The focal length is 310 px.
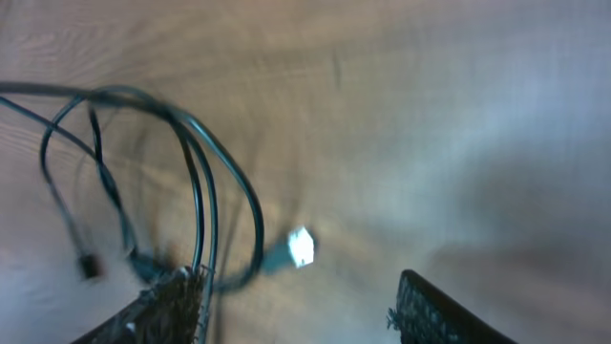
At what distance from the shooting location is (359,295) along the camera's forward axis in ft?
0.498

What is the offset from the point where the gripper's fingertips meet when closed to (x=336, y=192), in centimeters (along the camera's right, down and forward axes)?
(1.8, -2.3, 6.7)

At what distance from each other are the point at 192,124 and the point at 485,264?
0.646ft

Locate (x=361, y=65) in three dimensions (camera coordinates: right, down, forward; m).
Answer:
(0.030, -0.054, 0.159)

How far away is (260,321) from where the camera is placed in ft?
0.598

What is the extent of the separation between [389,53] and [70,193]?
1.113 feet

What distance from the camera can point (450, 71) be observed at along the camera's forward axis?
0.137 meters

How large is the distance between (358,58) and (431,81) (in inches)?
1.55

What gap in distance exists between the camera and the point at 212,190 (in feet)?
0.685

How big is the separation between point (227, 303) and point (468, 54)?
0.191 metres

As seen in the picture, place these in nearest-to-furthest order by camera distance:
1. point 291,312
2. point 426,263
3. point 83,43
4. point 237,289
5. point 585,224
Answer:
point 585,224 → point 426,263 → point 291,312 → point 237,289 → point 83,43

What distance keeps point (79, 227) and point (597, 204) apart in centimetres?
38.2

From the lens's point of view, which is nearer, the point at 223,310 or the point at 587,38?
the point at 587,38

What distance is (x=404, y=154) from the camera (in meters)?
0.145

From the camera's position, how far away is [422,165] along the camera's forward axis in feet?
0.460

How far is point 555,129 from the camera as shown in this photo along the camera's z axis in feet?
0.382

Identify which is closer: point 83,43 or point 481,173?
point 481,173

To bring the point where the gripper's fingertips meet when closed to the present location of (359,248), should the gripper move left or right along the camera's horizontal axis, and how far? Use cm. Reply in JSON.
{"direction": "right", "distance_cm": 2.8}

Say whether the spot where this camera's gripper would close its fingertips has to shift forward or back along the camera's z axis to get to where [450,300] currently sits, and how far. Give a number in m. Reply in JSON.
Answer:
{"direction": "back", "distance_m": 0.023}

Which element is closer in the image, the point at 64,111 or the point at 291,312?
the point at 291,312

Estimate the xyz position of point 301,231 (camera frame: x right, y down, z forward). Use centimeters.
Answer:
(-0.1, 3.4, 17.1)

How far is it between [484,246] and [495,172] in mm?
30

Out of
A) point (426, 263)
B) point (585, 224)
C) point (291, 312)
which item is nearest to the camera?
point (585, 224)

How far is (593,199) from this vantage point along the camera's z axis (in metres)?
0.110

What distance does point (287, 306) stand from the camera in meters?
0.173

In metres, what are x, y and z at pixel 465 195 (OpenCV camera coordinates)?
(0.069, 0.011, 0.131)

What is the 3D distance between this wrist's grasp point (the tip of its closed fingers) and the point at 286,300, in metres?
0.088
